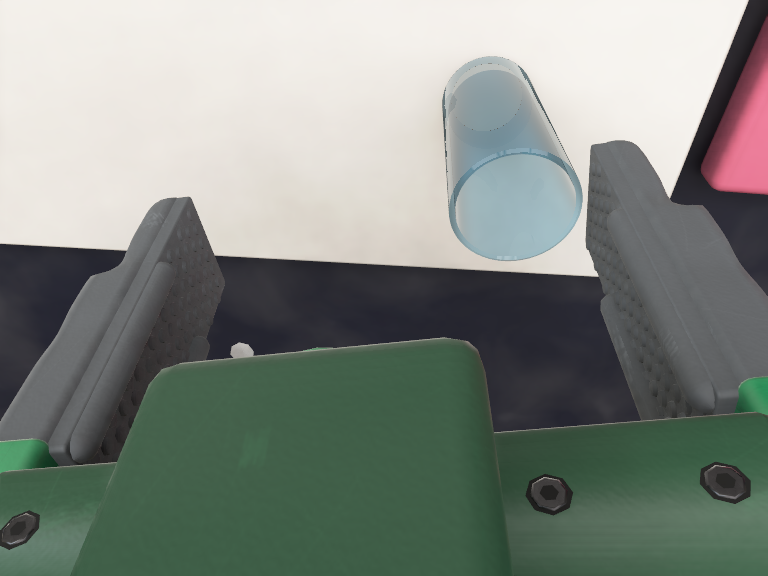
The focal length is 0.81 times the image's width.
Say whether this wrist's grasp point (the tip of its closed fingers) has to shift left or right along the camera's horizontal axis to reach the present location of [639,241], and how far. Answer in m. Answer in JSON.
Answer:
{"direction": "right", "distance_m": 0.044}

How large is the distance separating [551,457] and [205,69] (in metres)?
0.161

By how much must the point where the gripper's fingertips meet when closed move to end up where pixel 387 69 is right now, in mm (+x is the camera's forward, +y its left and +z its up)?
(29, 1, 47)

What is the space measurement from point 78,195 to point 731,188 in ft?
0.712

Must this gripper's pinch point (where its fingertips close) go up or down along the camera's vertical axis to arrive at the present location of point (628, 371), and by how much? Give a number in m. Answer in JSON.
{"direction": "down", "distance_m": 0.033}

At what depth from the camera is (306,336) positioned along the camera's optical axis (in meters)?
0.269

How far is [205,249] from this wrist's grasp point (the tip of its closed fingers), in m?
0.048

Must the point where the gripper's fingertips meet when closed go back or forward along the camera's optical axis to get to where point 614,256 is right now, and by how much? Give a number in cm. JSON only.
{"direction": "back", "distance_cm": 2.6}

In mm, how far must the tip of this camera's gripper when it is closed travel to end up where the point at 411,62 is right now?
56

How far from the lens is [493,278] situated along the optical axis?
0.246 metres

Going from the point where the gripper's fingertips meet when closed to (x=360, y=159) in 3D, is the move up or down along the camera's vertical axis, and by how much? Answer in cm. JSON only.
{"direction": "up", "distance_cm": 2.5}

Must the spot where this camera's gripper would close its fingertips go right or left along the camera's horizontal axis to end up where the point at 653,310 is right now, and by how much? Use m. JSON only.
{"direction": "right", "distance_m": 0.042}

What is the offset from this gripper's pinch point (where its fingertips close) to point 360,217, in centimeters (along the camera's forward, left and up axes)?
(6.2, 1.0, 0.7)

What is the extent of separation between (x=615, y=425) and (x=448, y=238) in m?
0.155

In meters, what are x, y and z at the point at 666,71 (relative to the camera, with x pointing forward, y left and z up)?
(0.184, -0.083, 0.063)

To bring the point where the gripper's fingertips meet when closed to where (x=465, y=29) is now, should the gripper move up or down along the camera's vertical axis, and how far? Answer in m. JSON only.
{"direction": "up", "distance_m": 0.056}

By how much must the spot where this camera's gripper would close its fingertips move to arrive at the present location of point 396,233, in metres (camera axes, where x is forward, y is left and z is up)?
(0.066, -0.002, 0.002)

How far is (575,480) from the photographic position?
0.221ft

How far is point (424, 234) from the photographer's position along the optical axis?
22.3cm

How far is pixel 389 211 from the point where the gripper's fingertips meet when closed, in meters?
0.061
